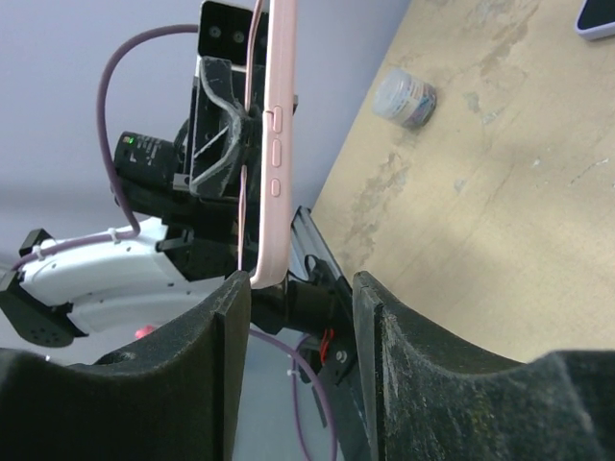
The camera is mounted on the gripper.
closer to viewer the spot at (395, 72) vs the spot at (56, 109)	The spot at (395, 72)
the spot at (196, 238) depth value	15 inches
deeper of the spot at (348, 25) and the spot at (426, 213)	The spot at (348, 25)
the spot at (64, 253) observed depth	18 inches
